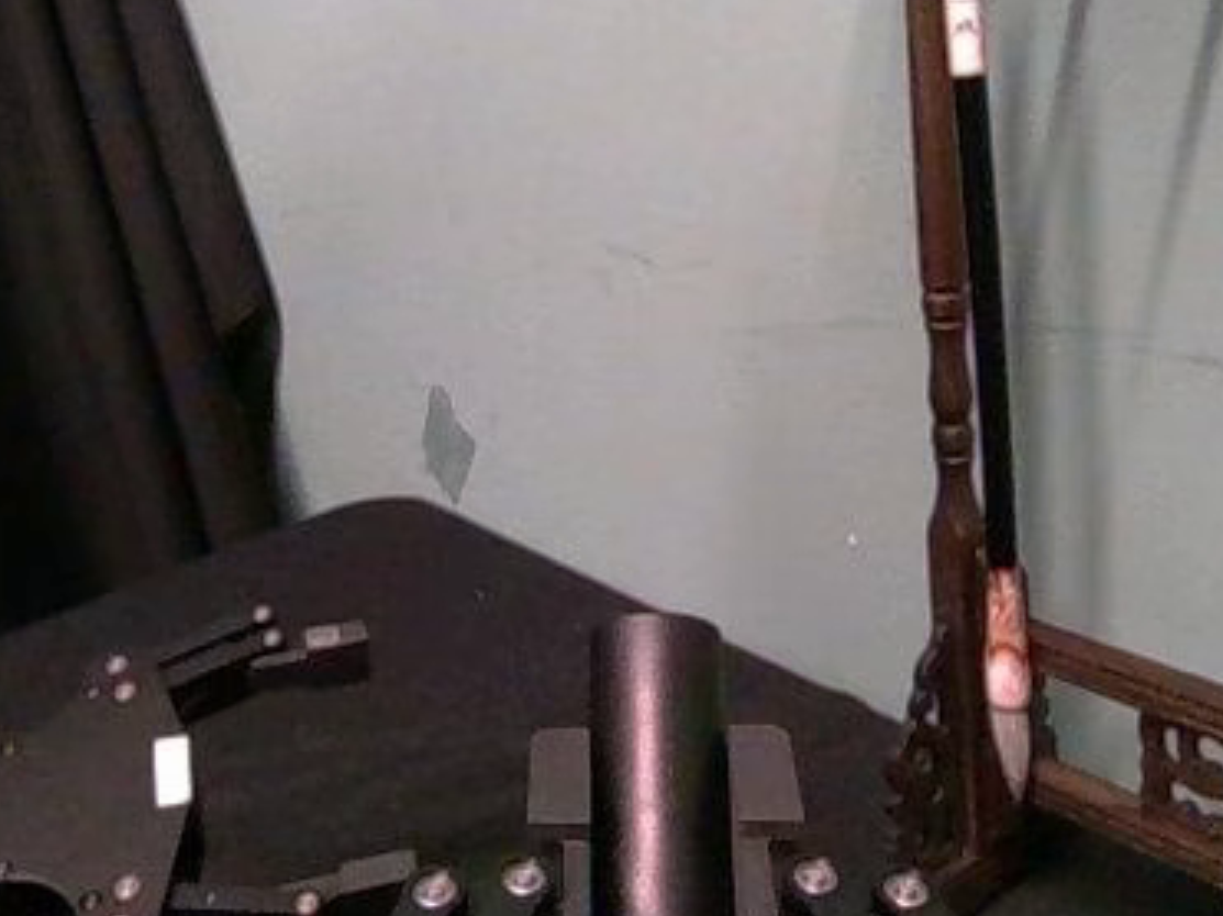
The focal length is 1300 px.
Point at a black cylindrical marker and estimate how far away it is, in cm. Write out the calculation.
Position in the image: (667, 766)
Endpoints: (591, 825), (730, 825)
Span in the image = 730 - 591 = 139 px
True span ~ 1.5 cm
Depth = focal length * true span / span in the image = 1300 * 1.5 / 139 = 14.0 cm
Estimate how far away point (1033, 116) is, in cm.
39.5
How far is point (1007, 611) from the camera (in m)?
0.36
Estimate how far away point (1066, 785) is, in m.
0.38
